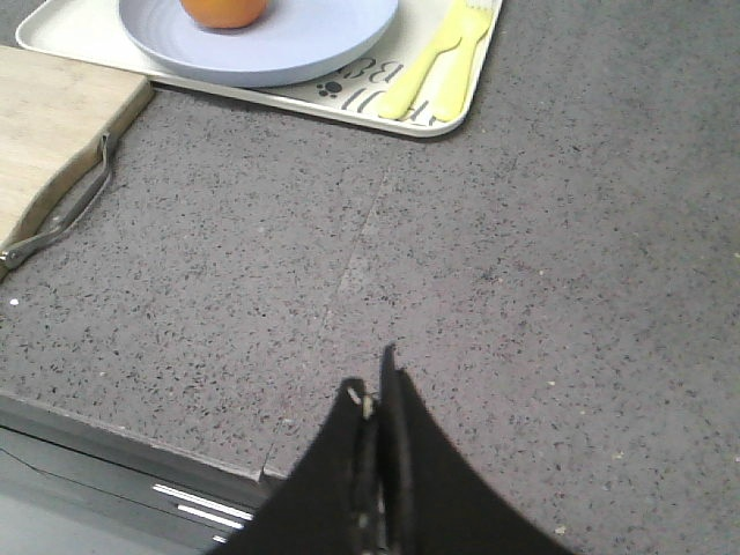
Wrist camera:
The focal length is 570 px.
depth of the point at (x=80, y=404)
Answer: 298 mm.
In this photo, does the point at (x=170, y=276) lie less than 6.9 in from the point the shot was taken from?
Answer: No.
